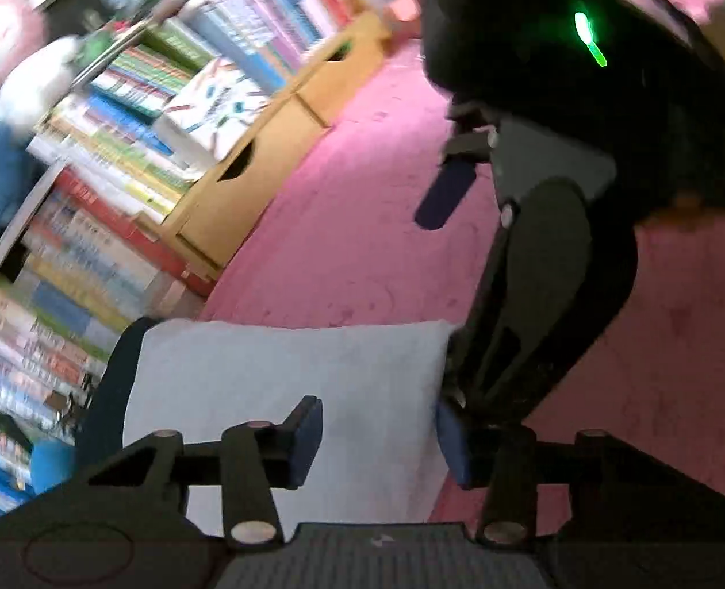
Checking: how far is the point at (46,178) from my camera right now? Give it in inches. Answer in a sentence. From the lens, the point at (46,178) is about 14.8 inches away.
Say how far the point at (46,178) is from the point at (510,462). Give it in inches. Answer in a sentence. A straight line from the point at (46,178) to the point at (510,462) would be 19.8 inches long.
Which one is less deep in the scene, the point at (510,462) or the point at (20,327)? Answer in a sentence. When the point at (510,462) and the point at (20,327) are compared by distance to the camera, the closer is the point at (510,462).
